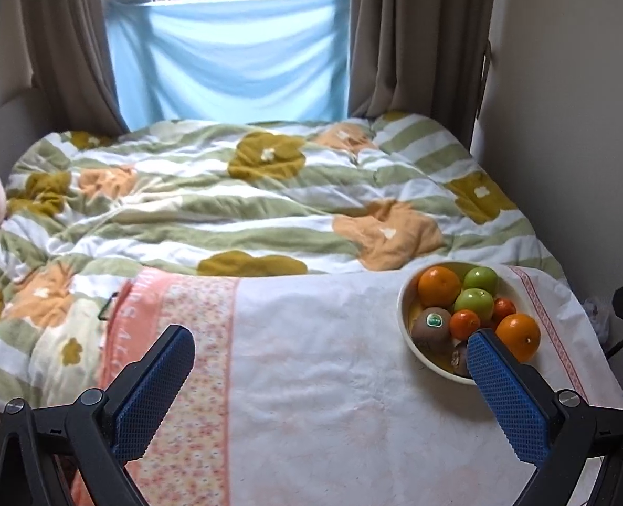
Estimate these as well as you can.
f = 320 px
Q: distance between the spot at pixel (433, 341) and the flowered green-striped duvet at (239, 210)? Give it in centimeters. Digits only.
64.7
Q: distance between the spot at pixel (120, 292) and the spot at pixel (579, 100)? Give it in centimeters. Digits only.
126.3
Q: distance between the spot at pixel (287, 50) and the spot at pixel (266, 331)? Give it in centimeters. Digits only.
132.8
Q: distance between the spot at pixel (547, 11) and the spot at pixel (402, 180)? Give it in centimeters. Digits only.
87.2
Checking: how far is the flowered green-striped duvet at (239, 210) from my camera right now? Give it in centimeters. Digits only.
85.4
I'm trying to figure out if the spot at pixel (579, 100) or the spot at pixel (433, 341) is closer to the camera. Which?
spot at pixel (433, 341)
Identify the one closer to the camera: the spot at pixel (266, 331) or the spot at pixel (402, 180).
spot at pixel (266, 331)
